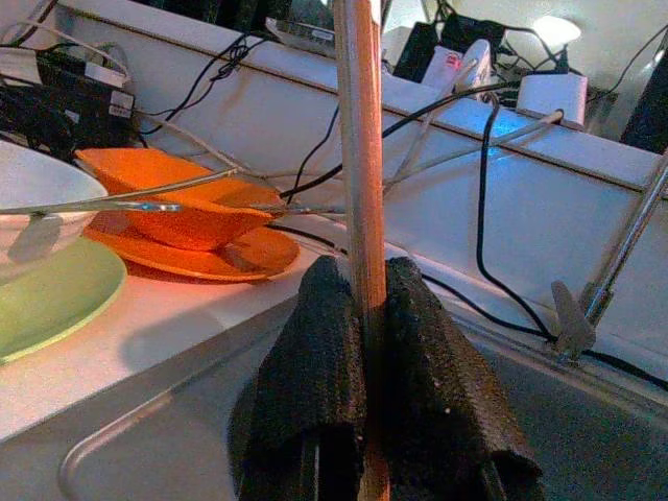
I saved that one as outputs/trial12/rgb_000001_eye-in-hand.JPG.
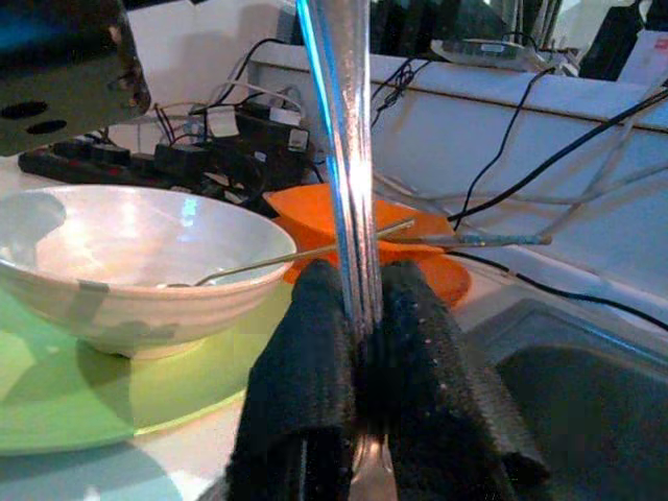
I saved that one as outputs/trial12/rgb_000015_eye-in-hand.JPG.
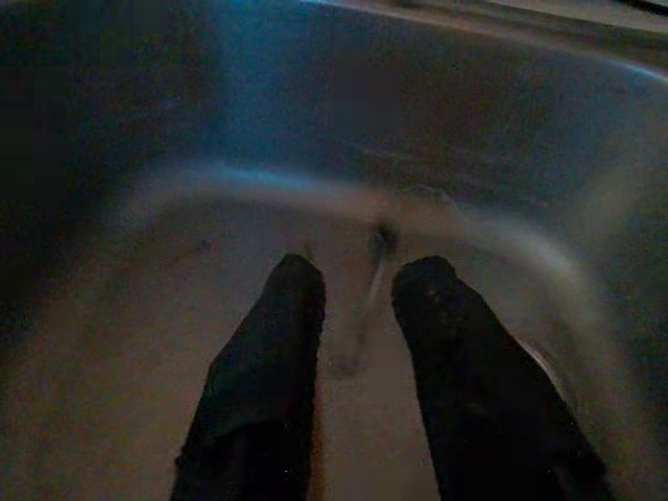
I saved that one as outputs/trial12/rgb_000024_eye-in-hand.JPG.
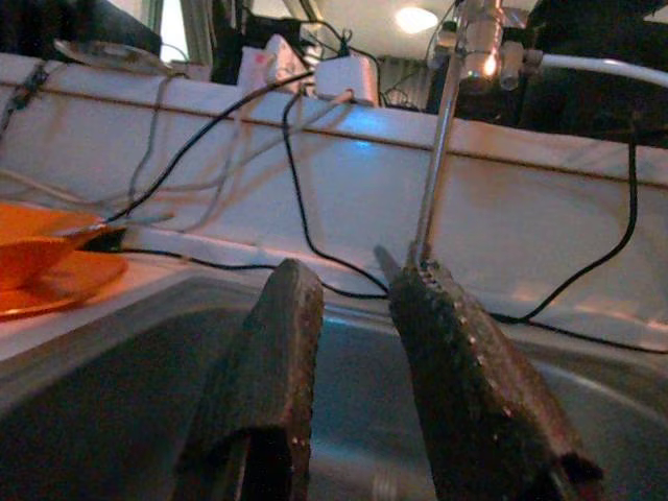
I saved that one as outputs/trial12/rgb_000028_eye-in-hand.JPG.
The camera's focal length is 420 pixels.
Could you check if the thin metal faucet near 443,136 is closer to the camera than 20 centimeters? No.
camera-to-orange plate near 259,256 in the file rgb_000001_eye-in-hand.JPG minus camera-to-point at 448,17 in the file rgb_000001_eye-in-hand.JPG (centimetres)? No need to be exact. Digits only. -12
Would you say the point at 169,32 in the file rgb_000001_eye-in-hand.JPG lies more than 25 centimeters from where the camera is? Yes.
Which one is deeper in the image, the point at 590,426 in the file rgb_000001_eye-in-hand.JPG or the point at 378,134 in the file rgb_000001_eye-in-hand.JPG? point at 590,426 in the file rgb_000001_eye-in-hand.JPG
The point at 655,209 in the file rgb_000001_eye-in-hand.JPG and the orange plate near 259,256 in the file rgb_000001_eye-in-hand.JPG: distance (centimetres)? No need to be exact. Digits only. 42
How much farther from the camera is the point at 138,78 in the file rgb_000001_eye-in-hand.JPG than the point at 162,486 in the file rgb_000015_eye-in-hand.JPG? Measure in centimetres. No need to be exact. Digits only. 48
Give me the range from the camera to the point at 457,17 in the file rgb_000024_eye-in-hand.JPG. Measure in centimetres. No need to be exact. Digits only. 29
